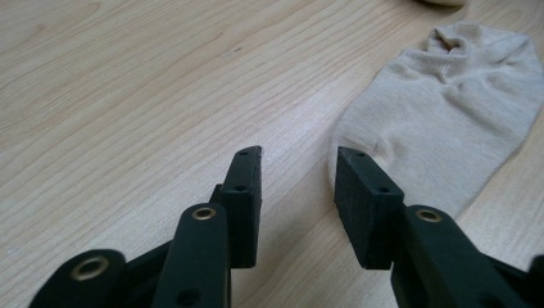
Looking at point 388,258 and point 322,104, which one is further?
point 322,104

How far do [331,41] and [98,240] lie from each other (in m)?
0.183

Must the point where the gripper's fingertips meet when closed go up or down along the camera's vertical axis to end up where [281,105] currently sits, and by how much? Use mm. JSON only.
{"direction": "up", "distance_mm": 36}

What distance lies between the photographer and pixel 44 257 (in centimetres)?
12.4

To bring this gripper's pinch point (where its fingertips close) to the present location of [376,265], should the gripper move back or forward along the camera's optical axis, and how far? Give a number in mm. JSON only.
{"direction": "back", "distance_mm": 37}

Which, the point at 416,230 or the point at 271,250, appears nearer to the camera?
the point at 416,230

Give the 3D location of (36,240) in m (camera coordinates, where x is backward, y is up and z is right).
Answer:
(-0.127, -0.040, -0.109)

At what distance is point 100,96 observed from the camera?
16.9cm

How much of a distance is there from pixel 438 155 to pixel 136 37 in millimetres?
208

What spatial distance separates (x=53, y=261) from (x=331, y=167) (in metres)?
0.136

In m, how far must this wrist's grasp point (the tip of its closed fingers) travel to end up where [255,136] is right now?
0.050

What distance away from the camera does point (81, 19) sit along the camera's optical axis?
0.671 ft

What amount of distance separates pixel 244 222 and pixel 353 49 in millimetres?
161

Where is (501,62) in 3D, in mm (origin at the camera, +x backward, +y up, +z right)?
(-178, 59, 147)

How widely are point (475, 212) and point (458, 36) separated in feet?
0.379

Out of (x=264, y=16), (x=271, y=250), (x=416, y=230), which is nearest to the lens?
(x=416, y=230)

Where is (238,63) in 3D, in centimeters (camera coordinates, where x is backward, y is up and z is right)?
(-18.4, 6.0, -2.3)

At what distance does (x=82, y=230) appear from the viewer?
13.0cm

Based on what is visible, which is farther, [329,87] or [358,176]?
[329,87]

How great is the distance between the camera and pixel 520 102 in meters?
0.158

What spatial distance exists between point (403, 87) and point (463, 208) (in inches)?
2.97

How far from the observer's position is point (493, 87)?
0.539ft

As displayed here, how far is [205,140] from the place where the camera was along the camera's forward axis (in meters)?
0.155

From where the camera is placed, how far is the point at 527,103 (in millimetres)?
158

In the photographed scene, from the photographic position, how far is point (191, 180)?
0.469 ft

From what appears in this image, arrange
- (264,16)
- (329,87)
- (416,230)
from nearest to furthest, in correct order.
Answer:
(416,230), (329,87), (264,16)

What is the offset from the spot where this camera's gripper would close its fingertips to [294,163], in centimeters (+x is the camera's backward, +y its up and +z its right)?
(-3.5, 0.2, 0.2)
